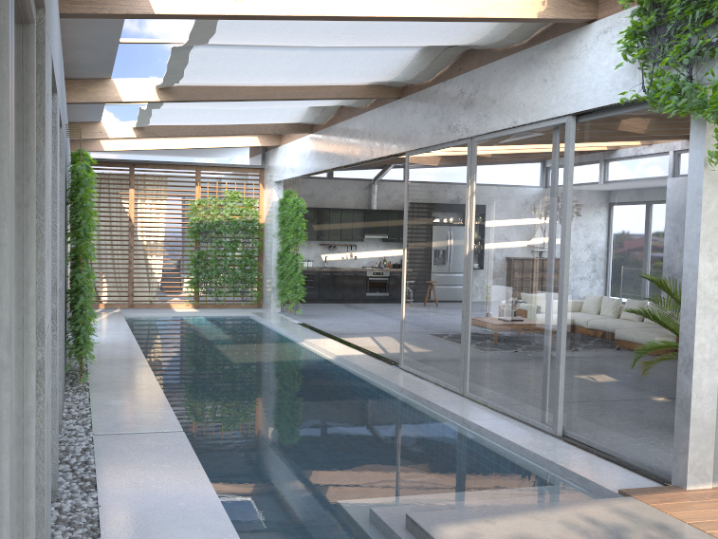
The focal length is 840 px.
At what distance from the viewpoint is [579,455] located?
6.69 meters

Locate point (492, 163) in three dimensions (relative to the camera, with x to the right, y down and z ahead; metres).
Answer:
(1.32, -1.05, 8.48)

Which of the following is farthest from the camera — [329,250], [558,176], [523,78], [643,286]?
[329,250]

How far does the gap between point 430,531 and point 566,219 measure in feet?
11.1

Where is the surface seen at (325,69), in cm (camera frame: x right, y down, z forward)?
(-37, -218, 922)

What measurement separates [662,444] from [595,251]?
64.6 inches

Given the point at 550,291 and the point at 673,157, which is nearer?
the point at 673,157

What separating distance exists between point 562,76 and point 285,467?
157 inches

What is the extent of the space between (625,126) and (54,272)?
4361 mm

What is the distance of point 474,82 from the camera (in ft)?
29.0

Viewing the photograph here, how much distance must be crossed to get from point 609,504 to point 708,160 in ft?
7.44

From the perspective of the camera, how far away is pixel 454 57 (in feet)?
30.3

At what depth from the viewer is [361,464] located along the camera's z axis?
6.43 m

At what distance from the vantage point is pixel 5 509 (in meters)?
1.87

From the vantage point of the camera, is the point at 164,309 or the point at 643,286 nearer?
the point at 643,286

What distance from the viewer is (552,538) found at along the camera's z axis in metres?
4.75

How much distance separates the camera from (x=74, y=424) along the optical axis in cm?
702

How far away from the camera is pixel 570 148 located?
7186 mm

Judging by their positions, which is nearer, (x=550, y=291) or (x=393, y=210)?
(x=550, y=291)

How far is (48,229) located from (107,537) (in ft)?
6.30

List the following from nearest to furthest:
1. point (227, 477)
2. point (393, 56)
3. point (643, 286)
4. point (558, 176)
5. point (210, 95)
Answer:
point (227, 477) → point (643, 286) → point (558, 176) → point (393, 56) → point (210, 95)

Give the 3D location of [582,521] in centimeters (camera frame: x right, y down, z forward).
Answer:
(133, 150, 507)

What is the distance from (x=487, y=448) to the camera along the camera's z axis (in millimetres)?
7062
